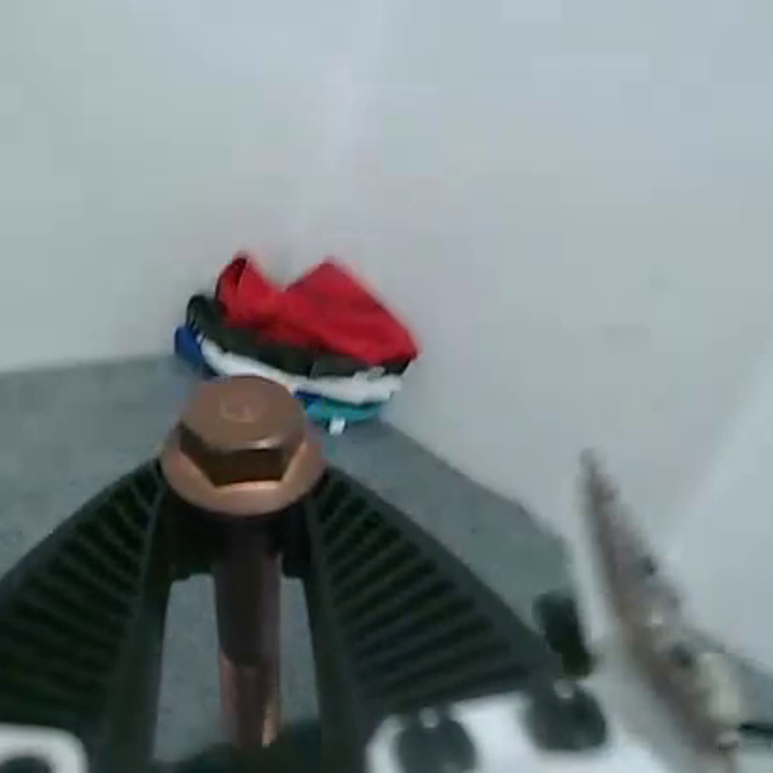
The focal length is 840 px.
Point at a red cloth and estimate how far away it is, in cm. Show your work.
Position in the image: (326, 313)
Opposite edges: (218, 281), (402, 324)
Apparent span = √((402 − 218)² + (324 − 281)²) = 189 px
Actual span ≈ 17.9 cm
Distance from the camera = focal length × actual span ÷ apparent span = 840 × 17.9 ÷ 189 = 79.6 cm
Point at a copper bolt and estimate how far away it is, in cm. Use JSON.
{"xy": [240, 459], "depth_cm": 11.3}
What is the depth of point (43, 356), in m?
0.683
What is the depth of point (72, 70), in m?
0.584
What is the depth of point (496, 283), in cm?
74.8
